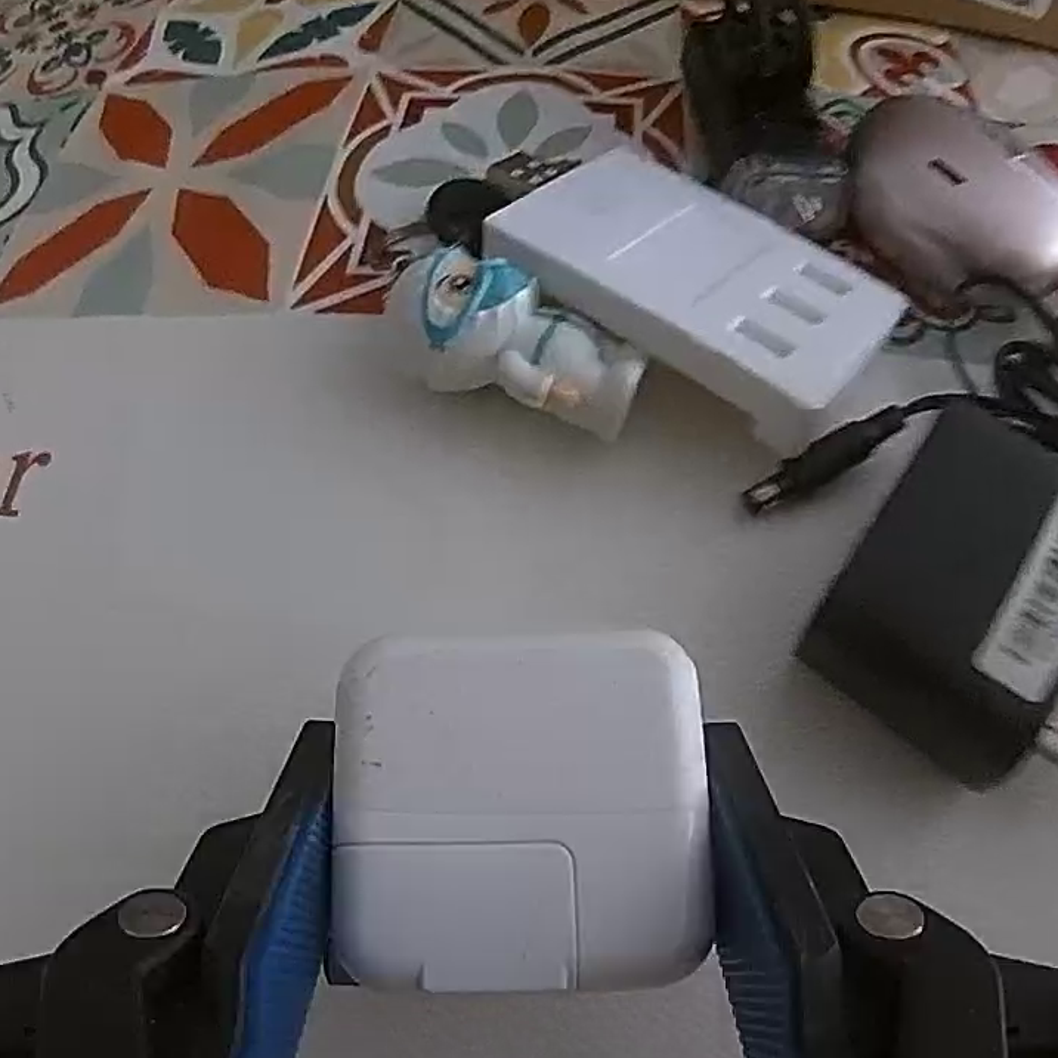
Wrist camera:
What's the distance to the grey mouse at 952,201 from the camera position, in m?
0.171 m
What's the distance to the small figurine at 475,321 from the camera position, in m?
0.159 m
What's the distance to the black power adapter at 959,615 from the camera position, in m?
0.123 m
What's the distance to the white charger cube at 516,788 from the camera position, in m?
0.097 m
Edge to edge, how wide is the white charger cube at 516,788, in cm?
4.2 cm
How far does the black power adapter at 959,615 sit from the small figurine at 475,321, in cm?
9.5 cm
